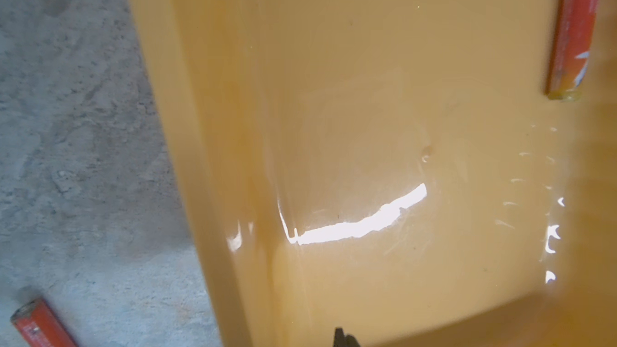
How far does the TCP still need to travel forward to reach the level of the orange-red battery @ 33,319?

The forward distance from the fingertips along the tool axis to the orange-red battery @ 33,319 is 1.7 cm.

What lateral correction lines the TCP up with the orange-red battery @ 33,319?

The off-center distance of the orange-red battery @ 33,319 from the gripper centerline is 10.1 cm left.

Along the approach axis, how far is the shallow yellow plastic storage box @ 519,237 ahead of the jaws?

The shallow yellow plastic storage box lies ahead of the gripper tips, along the gripper axis, by 5.2 cm.

